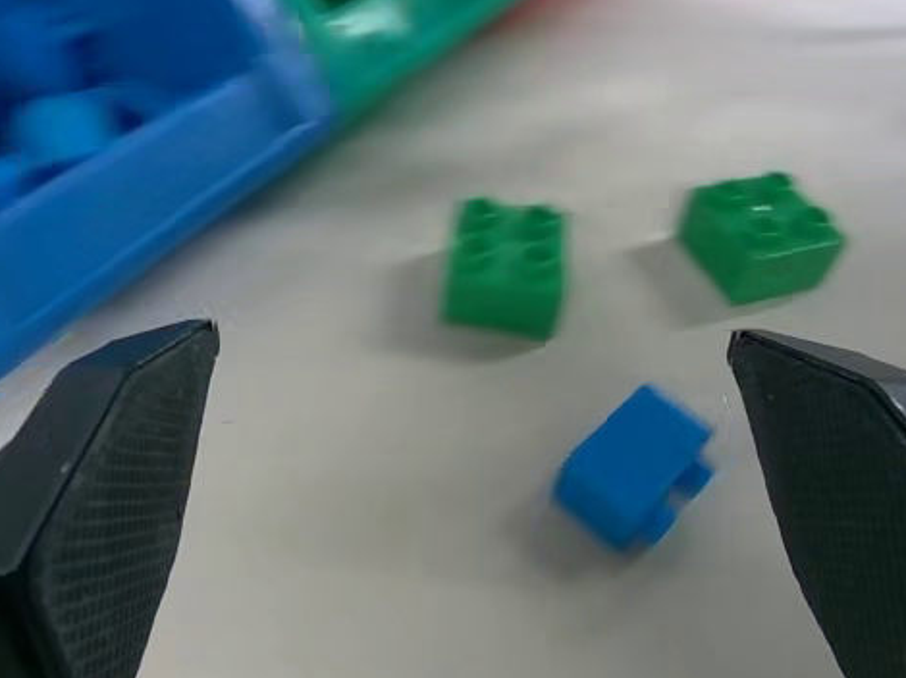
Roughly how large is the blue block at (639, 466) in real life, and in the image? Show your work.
True size ≈ 3.5 cm
Endpoints: (588, 528), (686, 411)
Size in the image = √((686 - 588)² + (528 - 411)²) = 153 px
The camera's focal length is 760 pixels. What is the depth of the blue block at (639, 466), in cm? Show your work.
Distance from the camera = focal length · true size / size in the image = 760 · 3.5 / 153 = 17.4 cm
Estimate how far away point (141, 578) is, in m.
0.07
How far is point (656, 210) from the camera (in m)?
0.25
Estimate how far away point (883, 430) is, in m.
0.07
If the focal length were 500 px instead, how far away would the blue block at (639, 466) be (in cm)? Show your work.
Distance from the camera = focal length · true size / size in the image = 500 · 3.5 / 153 = 11.4 cm
